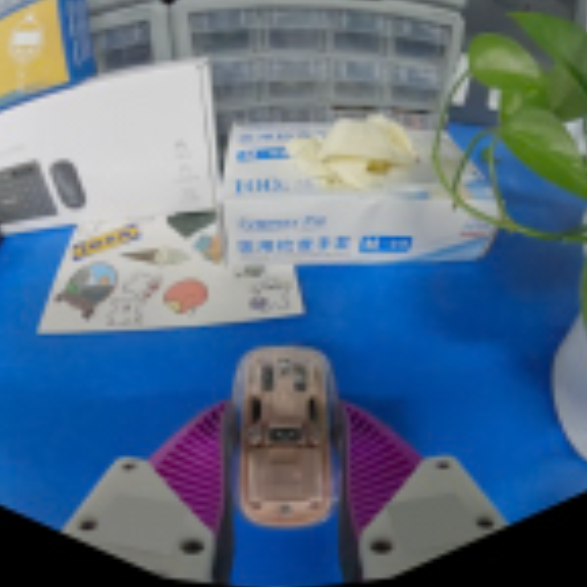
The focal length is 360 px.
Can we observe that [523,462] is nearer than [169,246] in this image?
Yes

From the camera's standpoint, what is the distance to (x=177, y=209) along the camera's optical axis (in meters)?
0.317

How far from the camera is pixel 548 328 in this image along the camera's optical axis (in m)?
0.240

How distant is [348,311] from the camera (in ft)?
0.831

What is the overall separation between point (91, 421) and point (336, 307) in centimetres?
18.6

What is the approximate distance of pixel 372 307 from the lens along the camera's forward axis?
25.6 centimetres

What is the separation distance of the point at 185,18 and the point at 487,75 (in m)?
0.265

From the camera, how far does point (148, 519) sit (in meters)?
0.074

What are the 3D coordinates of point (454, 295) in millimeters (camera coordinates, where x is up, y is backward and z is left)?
(-3, -264, -128)

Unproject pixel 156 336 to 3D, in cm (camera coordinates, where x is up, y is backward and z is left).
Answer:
(-3.1, -23.6, 9.5)

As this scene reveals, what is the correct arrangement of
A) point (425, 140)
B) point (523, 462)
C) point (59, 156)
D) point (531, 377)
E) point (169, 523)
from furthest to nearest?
point (425, 140) → point (59, 156) → point (531, 377) → point (523, 462) → point (169, 523)

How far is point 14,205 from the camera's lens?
0.277 metres

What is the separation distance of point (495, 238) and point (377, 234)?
5.78 inches

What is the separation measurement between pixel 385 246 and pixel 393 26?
0.216m

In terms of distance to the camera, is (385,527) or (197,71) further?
(197,71)

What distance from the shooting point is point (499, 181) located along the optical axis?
38.4cm

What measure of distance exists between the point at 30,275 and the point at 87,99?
6.72 inches

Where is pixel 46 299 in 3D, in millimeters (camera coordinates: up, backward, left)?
(-9, -252, 210)

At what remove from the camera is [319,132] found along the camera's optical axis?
0.958 feet

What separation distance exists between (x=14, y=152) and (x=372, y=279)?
0.345m

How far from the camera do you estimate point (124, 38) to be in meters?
0.233

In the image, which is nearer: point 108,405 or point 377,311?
point 108,405

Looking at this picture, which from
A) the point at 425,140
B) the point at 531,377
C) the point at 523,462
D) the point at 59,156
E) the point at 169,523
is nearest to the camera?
the point at 169,523
